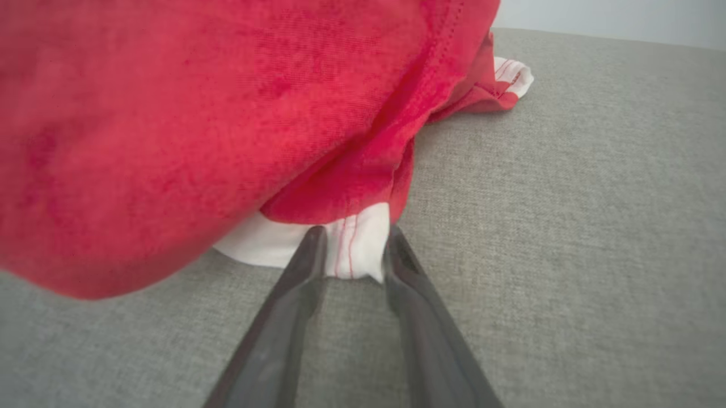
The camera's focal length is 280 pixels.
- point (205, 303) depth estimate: 10.0 centimetres
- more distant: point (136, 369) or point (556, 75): point (556, 75)
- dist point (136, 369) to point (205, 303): 3.0 centimetres
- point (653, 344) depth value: 8.1 centimetres
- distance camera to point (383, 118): 10.2 centimetres
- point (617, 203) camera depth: 11.0 centimetres
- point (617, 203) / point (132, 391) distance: 19.1 centimetres
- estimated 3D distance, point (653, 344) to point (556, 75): 16.1 centimetres
